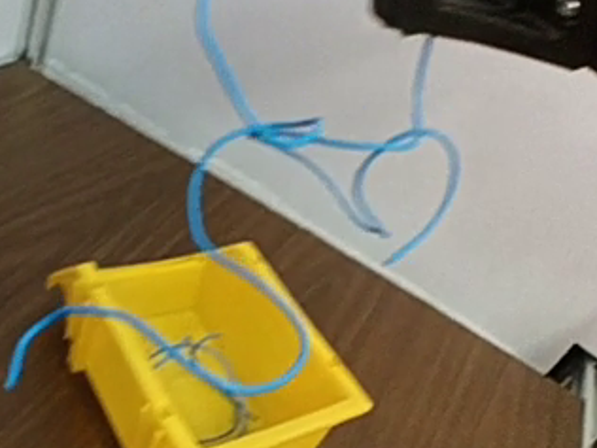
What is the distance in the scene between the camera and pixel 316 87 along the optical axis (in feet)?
2.017

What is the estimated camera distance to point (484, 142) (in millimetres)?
575

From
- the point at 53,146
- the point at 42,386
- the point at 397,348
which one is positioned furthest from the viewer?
the point at 53,146

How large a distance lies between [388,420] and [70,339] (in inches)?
9.19

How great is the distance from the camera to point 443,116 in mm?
580

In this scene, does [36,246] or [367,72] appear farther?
[367,72]

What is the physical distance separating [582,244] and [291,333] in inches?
13.53

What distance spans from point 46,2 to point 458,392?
60.3 centimetres

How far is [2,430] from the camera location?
0.321 m

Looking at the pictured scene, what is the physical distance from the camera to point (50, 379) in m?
0.364

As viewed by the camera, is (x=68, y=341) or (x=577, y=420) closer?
(x=68, y=341)

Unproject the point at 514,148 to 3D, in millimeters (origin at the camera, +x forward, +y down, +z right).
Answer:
(565, -69, 201)

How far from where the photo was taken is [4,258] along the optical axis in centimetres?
42.5

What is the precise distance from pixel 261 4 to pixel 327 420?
42.4 centimetres

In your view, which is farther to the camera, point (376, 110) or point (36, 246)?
point (376, 110)

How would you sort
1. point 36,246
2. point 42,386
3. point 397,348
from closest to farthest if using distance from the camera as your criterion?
point 42,386
point 36,246
point 397,348

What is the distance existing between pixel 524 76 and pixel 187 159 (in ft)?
1.085

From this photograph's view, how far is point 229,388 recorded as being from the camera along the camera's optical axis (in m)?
0.393

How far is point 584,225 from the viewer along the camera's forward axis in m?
0.568

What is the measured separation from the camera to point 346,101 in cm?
61.0

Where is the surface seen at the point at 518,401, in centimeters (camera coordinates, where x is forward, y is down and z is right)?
(52.4, 15.4, 19.5)

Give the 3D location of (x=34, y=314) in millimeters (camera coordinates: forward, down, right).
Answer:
(397, 61, -175)

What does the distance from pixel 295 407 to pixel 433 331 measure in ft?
0.717
